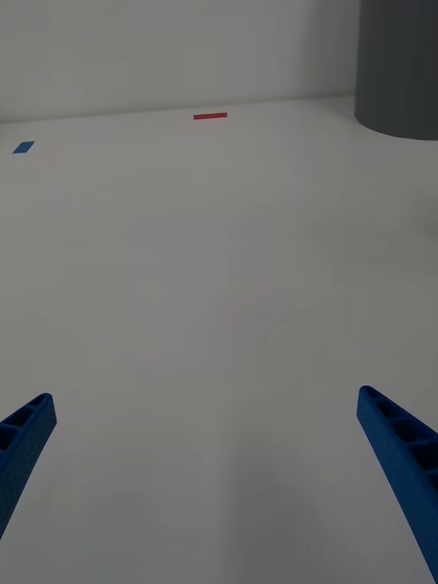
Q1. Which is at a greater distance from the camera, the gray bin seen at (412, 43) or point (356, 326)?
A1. gray bin seen at (412, 43)

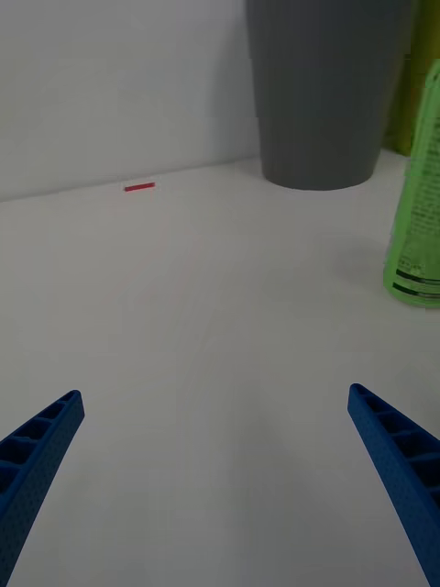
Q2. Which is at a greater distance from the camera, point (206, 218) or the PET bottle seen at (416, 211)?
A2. point (206, 218)

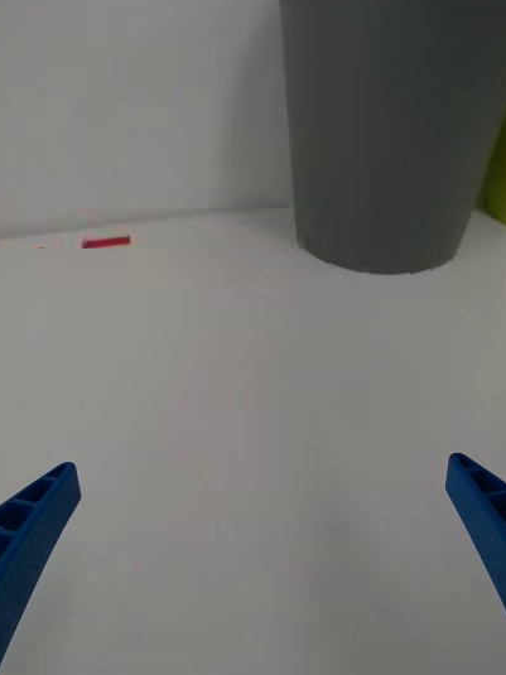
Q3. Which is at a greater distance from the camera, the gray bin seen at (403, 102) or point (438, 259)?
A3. point (438, 259)

